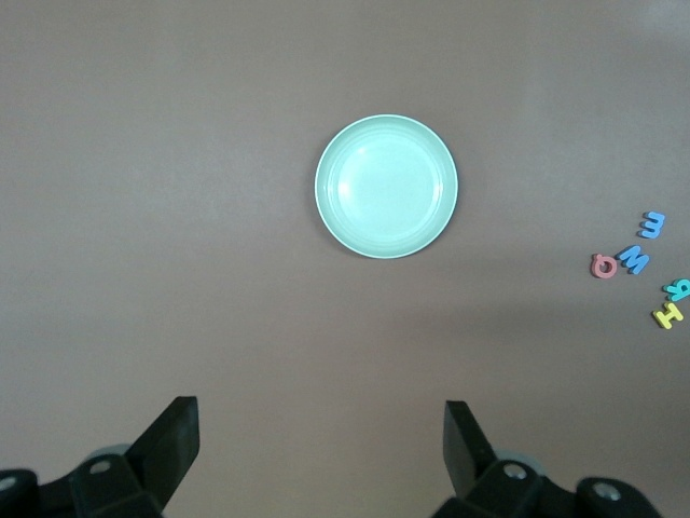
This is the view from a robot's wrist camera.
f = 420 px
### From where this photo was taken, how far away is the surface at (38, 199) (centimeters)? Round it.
Approx. 62 cm.

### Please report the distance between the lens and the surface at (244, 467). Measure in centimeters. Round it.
Approx. 66 cm.

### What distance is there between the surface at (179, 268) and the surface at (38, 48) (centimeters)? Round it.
Approx. 37 cm.

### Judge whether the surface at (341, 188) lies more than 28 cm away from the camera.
Yes.

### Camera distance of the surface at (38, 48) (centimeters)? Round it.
Approx. 60 cm.

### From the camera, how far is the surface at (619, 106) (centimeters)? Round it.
Approx. 59 cm.

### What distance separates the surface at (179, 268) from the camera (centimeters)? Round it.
Approx. 63 cm.

